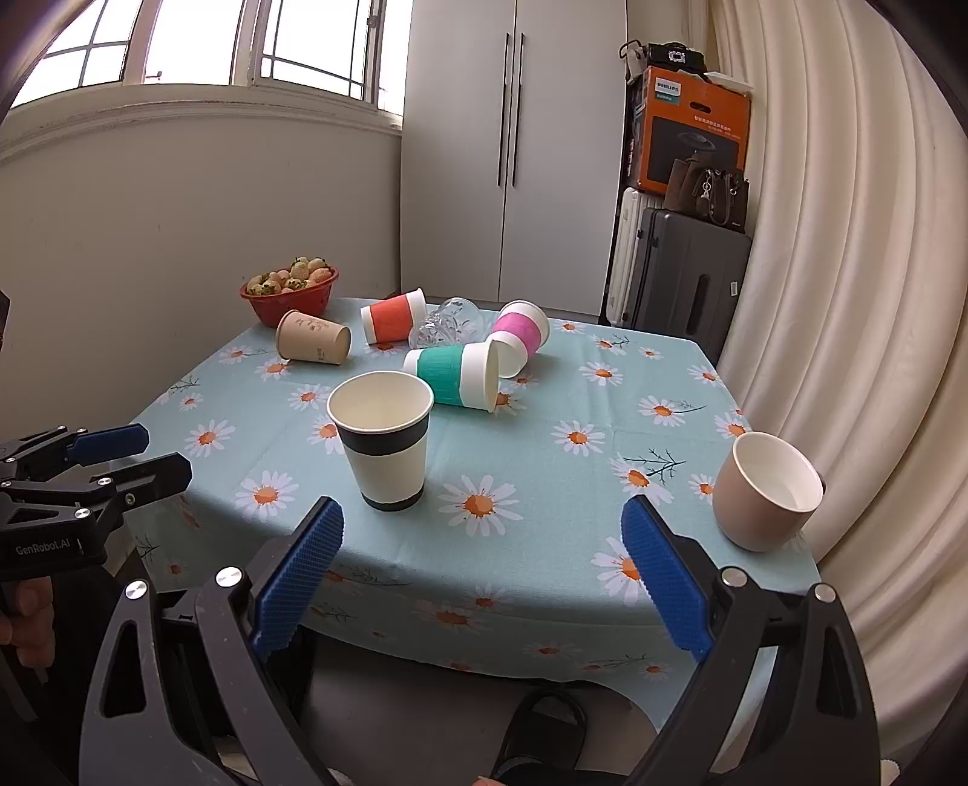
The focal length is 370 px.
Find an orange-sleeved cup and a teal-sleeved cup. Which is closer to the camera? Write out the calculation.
Orange-sleeved cup: at (392, 315), depth ≈ 49.7 cm
Teal-sleeved cup: at (455, 376), depth ≈ 36.5 cm
Compare the depths: 36.5 < 49.7
Answer: teal-sleeved cup
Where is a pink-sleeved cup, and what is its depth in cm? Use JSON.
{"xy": [519, 335], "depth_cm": 44.2}
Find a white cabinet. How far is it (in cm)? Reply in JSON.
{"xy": [514, 152], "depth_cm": 136.2}
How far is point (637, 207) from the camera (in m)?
1.234
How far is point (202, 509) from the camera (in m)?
0.270
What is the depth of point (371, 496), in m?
0.273
